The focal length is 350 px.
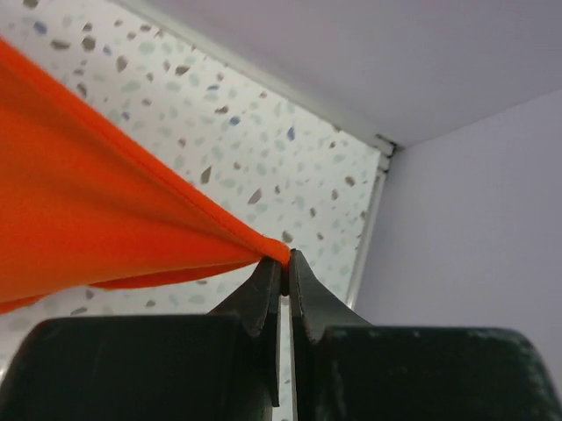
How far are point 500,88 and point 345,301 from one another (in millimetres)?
363

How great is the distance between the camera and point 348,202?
1.829 feet

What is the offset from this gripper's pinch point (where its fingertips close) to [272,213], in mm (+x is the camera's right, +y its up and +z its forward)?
(-21, 21, 349)

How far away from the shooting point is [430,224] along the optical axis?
0.51 metres

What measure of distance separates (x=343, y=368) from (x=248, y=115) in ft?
1.63

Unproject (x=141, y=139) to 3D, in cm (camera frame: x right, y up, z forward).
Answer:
(-18.4, 9.6, 43.2)

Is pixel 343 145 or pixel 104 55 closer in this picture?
pixel 104 55

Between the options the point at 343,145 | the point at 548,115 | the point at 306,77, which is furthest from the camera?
the point at 343,145

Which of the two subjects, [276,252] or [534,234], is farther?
[534,234]

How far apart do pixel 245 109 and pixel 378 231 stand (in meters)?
0.31

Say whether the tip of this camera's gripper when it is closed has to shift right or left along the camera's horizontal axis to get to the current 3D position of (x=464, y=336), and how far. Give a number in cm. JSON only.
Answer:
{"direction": "right", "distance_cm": 1.8}

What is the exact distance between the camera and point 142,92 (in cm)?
43.9

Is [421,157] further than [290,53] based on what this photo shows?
Yes

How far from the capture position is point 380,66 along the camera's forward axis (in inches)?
18.03

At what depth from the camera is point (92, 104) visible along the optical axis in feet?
1.35

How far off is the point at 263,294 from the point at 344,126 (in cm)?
51.8

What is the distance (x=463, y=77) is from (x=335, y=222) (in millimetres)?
261

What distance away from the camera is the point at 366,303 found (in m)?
0.56

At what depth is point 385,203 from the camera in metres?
0.62

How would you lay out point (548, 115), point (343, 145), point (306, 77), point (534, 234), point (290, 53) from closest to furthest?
point (534, 234) → point (548, 115) → point (290, 53) → point (306, 77) → point (343, 145)

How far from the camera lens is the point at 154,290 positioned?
1.369ft

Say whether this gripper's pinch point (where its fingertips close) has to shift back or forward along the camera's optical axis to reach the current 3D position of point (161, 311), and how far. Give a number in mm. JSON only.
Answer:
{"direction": "forward", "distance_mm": 268}

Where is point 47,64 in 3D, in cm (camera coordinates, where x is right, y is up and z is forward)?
(-27.9, 17.6, 39.6)

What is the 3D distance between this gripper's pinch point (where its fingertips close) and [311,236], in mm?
374

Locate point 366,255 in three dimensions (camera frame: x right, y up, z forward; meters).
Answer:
(0.132, -0.067, 0.582)

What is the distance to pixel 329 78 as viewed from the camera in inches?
20.08

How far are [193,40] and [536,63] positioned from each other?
42.7 centimetres
